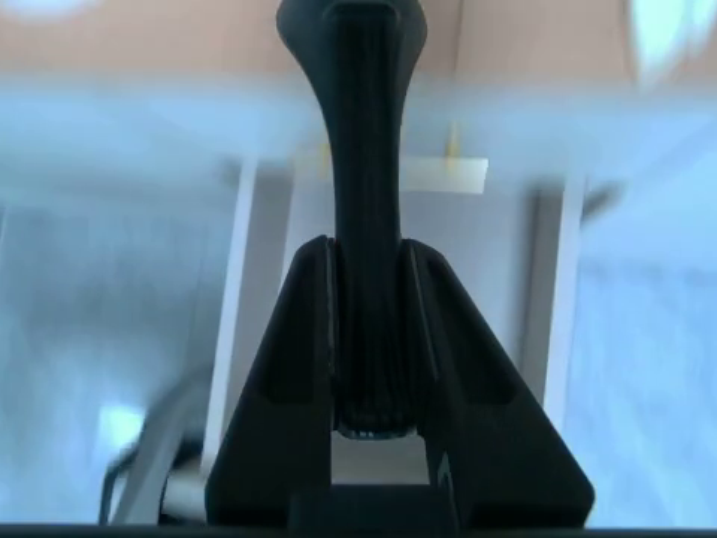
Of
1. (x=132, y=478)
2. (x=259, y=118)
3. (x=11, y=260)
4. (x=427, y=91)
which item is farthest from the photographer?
(x=11, y=260)

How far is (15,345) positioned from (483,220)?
3.875ft

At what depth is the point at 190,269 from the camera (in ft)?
3.559

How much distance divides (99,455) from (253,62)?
3.935 ft

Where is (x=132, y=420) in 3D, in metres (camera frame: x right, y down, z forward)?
(-0.532, 0.356, 1.122)

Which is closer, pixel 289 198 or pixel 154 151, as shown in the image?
pixel 154 151

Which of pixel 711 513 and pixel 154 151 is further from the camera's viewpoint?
pixel 711 513

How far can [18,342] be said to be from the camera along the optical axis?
1173 mm

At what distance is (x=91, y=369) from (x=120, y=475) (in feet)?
1.072

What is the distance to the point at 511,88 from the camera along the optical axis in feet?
0.741

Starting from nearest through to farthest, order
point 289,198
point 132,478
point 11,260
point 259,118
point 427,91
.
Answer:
point 427,91, point 259,118, point 289,198, point 132,478, point 11,260

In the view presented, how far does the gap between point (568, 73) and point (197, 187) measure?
19.65 inches

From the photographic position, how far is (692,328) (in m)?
0.897

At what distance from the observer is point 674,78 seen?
213 mm

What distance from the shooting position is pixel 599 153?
348mm

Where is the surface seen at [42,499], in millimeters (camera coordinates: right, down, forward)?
(-791, 579, 1180)

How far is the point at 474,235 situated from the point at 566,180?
0.210 meters

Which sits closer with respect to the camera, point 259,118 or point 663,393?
point 259,118

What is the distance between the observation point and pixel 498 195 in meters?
0.610

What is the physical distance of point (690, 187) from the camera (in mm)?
408

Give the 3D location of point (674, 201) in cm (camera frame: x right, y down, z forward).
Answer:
(28.0, -6.1, 44.8)

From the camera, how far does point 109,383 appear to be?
112.8cm

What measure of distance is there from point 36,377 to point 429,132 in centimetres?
123.9
